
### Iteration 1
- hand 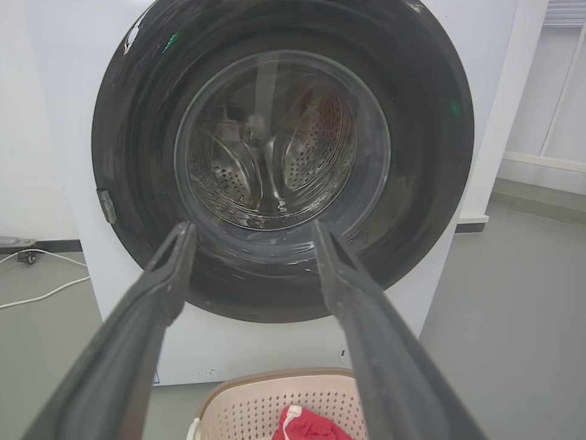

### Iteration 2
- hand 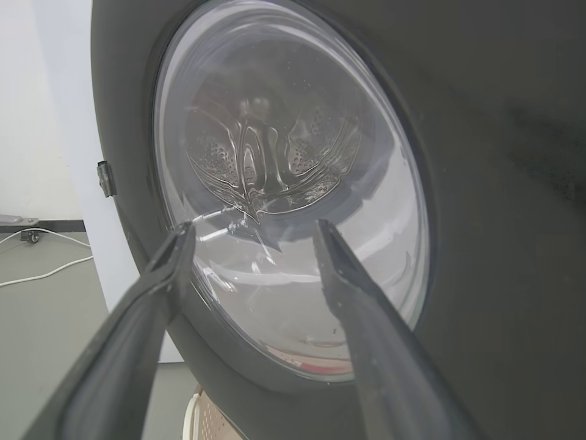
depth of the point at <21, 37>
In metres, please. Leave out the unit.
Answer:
0.715
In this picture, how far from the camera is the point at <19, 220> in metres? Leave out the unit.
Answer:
0.946
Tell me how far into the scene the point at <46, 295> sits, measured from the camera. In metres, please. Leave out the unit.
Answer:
0.760
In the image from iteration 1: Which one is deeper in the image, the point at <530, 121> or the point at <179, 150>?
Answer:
point at <530, 121>
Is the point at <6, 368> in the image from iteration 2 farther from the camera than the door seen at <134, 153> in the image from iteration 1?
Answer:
Yes.
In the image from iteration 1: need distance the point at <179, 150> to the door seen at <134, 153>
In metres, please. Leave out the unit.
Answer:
0.060
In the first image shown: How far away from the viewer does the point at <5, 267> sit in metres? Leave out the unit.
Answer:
0.917
